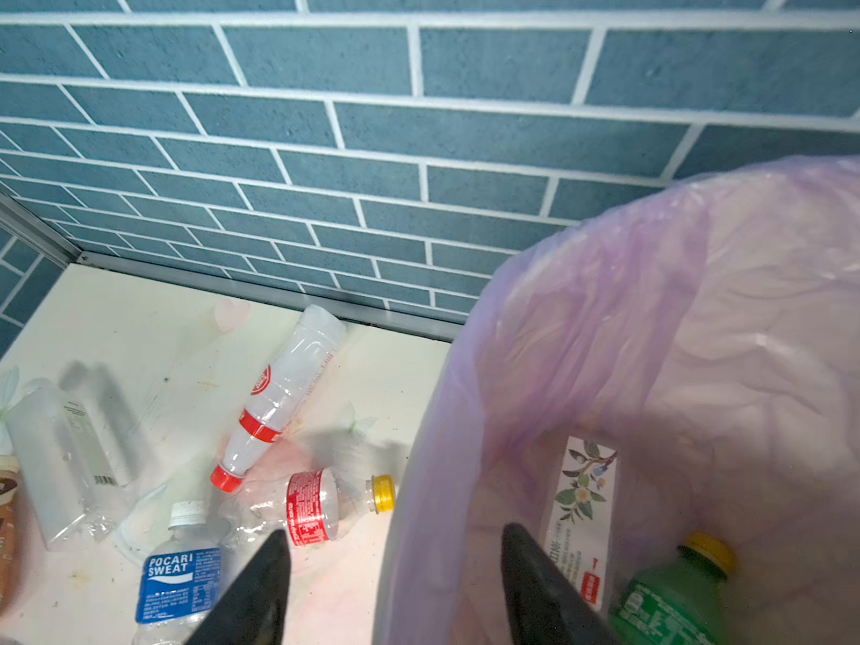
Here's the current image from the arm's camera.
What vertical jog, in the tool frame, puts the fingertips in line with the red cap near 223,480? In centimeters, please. down by 20.9
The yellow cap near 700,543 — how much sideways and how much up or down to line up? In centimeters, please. right by 21.5 / down by 14.4
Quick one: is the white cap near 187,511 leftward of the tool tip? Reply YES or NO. YES
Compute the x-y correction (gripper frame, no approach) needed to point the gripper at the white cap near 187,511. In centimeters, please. left by 22.0 / down by 24.9
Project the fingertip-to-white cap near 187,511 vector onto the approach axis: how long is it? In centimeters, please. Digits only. 20.8
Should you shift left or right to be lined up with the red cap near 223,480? left
